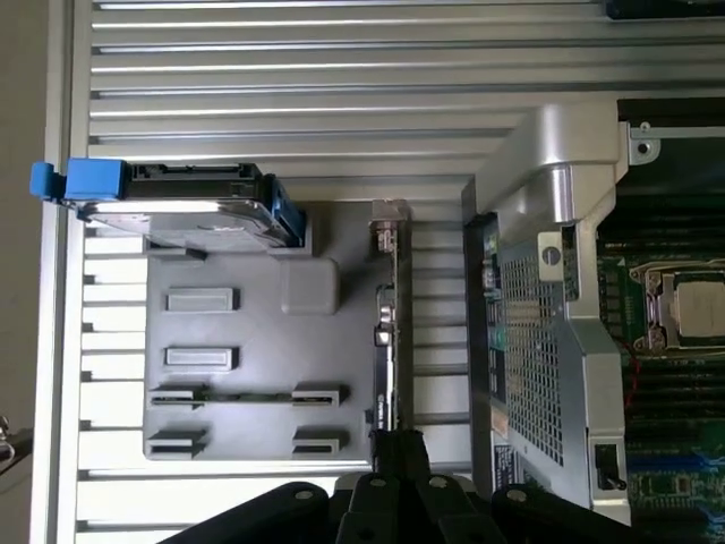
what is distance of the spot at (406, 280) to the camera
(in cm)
36.6 centimeters
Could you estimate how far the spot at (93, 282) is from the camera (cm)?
37.4 centimeters
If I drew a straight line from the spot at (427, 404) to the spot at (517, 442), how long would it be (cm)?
8.9 centimeters
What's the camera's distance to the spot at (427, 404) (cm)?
36.4 centimeters
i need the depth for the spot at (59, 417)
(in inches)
14.5 inches
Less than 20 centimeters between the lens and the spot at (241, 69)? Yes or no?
no
